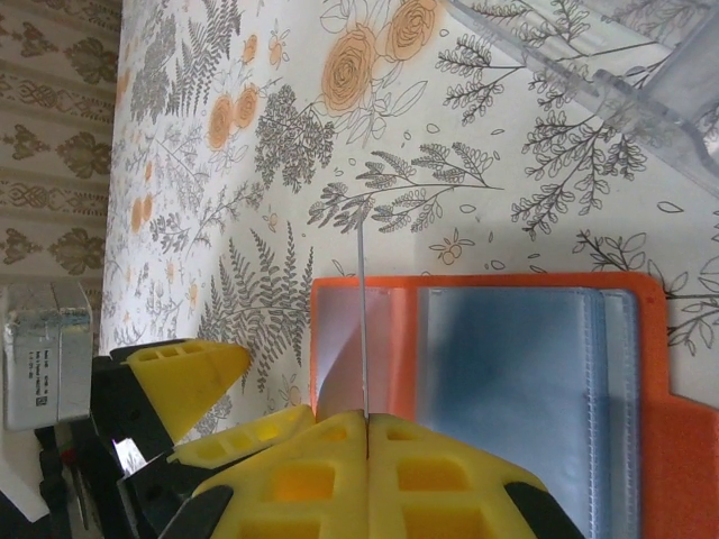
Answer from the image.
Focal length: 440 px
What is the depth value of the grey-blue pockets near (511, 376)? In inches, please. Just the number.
4.6

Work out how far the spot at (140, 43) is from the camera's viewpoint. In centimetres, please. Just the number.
51.0

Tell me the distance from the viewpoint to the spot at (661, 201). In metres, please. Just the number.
0.110

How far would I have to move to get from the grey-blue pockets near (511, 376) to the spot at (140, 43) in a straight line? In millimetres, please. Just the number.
576

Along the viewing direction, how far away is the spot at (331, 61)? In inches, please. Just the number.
8.7

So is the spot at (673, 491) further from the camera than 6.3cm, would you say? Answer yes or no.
Yes.

